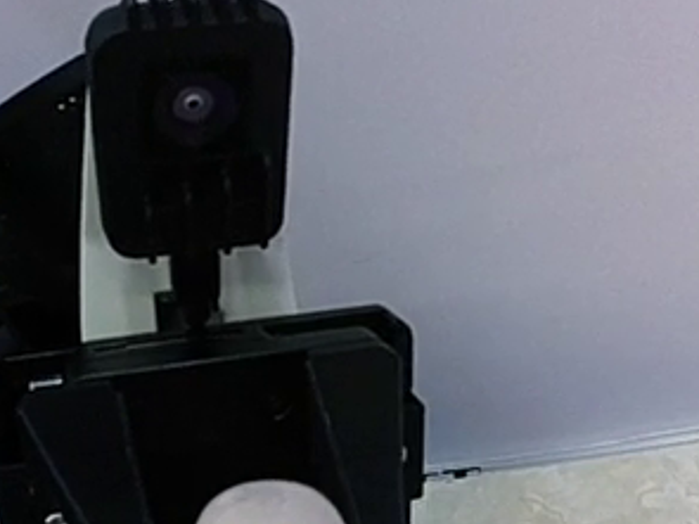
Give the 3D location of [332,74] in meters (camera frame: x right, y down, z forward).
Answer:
(-0.009, -0.109, 0.464)

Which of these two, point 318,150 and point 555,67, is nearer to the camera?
point 555,67

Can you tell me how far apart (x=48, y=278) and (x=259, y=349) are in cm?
9.6

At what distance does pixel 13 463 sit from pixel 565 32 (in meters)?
0.378

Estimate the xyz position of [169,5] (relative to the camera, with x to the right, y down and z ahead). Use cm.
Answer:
(-3.0, -4.5, 13.4)

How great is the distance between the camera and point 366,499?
0.452ft

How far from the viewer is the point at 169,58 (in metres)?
0.135

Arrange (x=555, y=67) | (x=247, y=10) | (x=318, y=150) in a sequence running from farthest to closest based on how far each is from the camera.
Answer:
(x=318, y=150), (x=555, y=67), (x=247, y=10)

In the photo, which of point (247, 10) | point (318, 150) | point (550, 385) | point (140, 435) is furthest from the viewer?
point (550, 385)

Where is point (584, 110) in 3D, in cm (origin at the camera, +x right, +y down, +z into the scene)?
(13.7, -9.0, 45.7)

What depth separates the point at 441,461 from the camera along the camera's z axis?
598 mm

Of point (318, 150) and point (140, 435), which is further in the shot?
point (318, 150)

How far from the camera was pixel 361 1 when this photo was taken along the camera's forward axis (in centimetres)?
44.1

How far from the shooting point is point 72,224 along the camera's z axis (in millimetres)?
228

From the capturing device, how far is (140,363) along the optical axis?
16.5 centimetres

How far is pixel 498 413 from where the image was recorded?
568 millimetres

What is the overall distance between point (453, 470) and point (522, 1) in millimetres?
320

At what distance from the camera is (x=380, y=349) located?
0.170 metres

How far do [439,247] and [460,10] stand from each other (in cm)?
15.1

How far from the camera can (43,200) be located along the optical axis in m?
0.223

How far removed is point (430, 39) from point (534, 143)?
0.087 meters

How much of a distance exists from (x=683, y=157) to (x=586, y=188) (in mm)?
64

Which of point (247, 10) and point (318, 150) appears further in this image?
point (318, 150)
